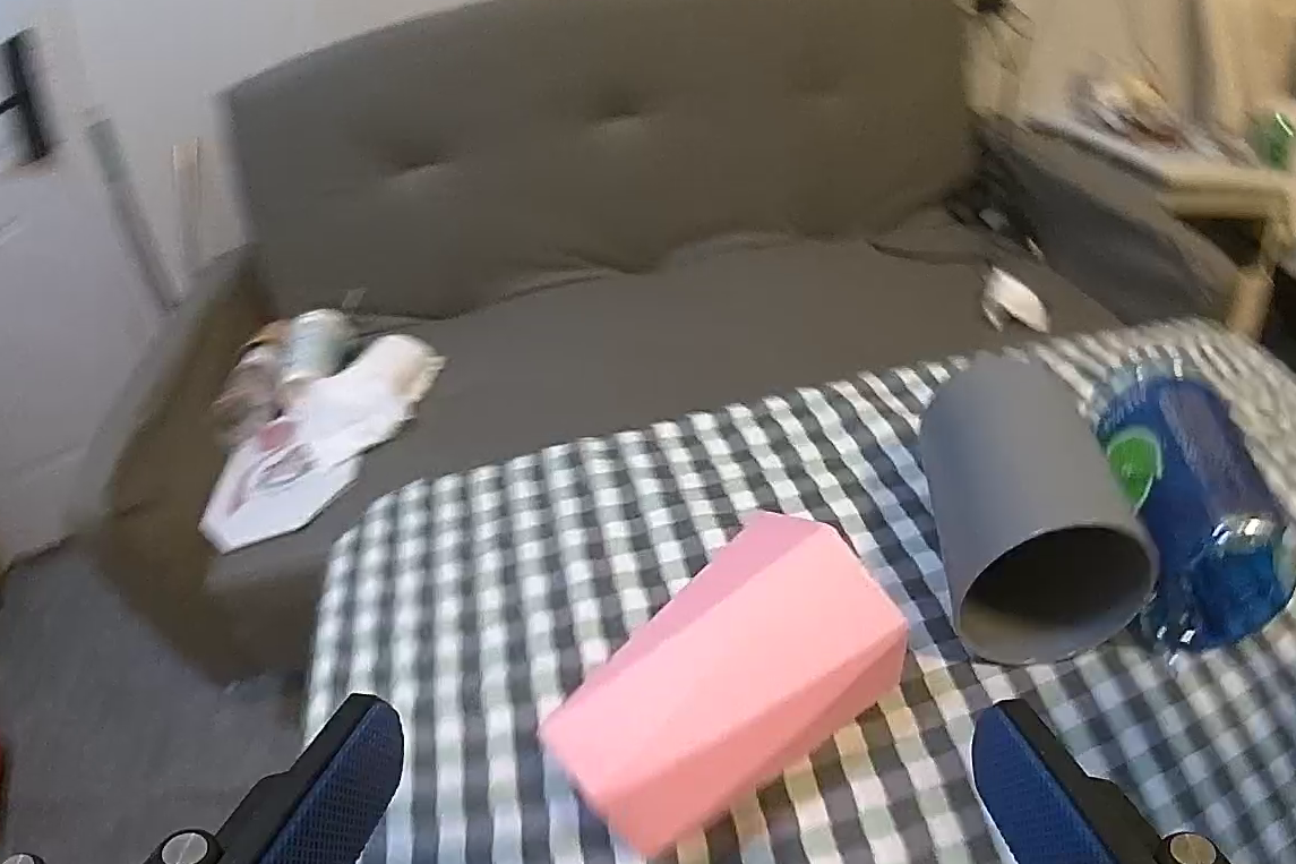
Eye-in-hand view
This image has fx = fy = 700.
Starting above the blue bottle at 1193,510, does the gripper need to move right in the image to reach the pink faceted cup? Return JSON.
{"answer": "no"}
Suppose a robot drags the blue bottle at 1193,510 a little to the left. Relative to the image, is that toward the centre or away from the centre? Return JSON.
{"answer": "toward the centre"}
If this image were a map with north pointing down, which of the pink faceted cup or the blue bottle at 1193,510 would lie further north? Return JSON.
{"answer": "the pink faceted cup"}
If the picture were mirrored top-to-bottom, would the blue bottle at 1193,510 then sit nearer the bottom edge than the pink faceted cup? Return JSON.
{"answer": "yes"}
